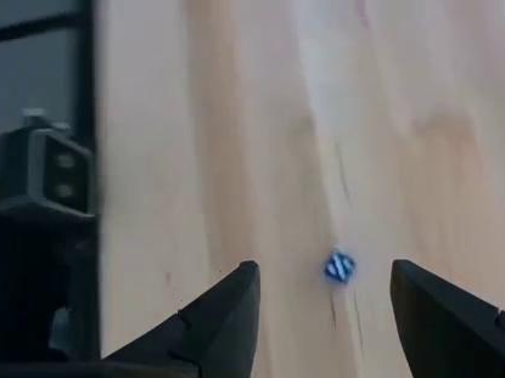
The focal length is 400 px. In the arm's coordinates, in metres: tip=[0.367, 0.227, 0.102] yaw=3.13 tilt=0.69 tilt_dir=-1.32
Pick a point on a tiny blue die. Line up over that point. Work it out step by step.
Tiny blue die: at (338, 268)
Spot straight below the gripper: (359, 312)
Offset right in the image: about -0.009 m
Offset up in the image: about 0.022 m
Image right, in the arm's axes = (cos(yaw), sin(yaw)) = (cos(3.13), sin(3.13)) = (-1.000, 0.012)
Image up, in the arm's axes = (-sin(yaw), cos(yaw)) = (-0.012, -1.000)
Move = offset right * image right + offset up * image up = -0.009 * (-1.000, 0.012) + 0.022 * (-0.012, -1.000) = (0.009, -0.022) m
Target = tip + move = (0.367, 0.227) + (0.009, -0.022) = (0.376, 0.205) m
Length of the move = sqrt(0.009^2 + (-0.022)^2) = 0.024 m
Lined up to begin with (within 0.02 m)? 0.024 >= 0.02, so no
